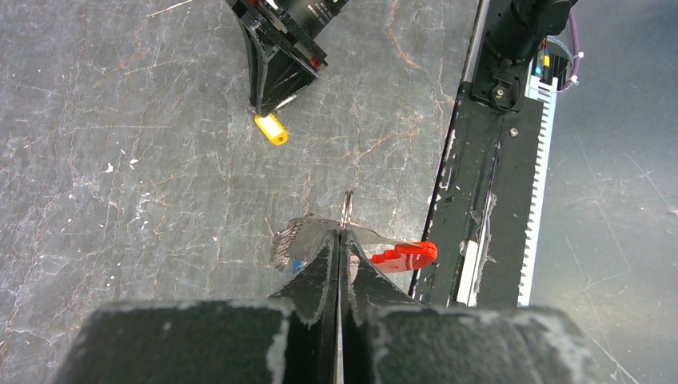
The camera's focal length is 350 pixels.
* **viewer distance to the surface at (375, 22):** 47.3 centimetres
* **the surface at (329, 109) camera depth:** 42.4 centimetres
* **Distance (the surface at (584, 317), the surface at (134, 355)):** 46.2 centimetres
* **Distance (the surface at (495, 157), the surface at (329, 109)):** 21.3 centimetres
* **range to the surface at (495, 157):** 42.6 centimetres
* **the surface at (584, 317) depth value:** 37.6 centimetres
* **the surface at (652, 320) distance to camera:** 38.3 centimetres
* **the surface at (134, 355)/the surface at (99, 303) closer to camera:** the surface at (134, 355)
